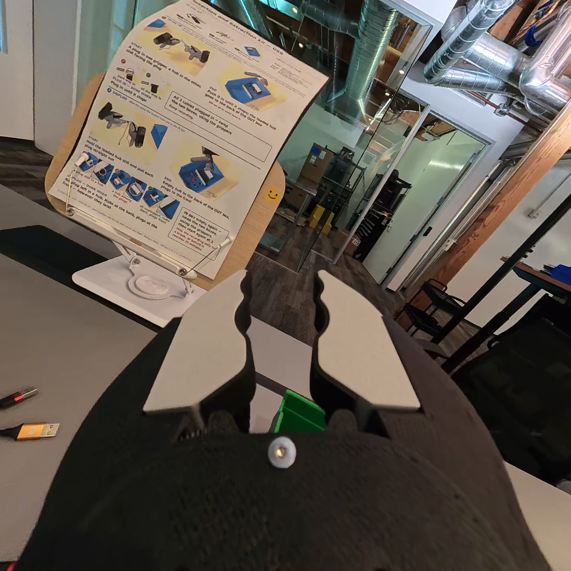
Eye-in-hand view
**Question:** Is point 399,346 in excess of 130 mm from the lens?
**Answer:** Nope.

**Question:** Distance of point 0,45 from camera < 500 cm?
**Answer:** Yep.

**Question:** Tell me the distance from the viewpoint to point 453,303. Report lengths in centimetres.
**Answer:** 206.2 cm.

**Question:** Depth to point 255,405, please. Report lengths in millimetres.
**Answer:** 399 mm.

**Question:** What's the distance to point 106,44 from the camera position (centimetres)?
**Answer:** 245.7 cm.

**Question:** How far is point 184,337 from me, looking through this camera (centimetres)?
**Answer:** 8.4 cm.

